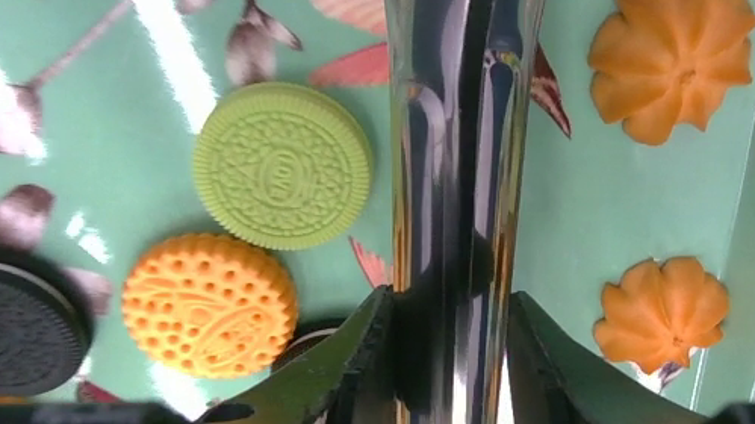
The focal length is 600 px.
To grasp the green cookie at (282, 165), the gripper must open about 4.4cm.
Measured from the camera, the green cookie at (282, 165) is 14.8cm away.
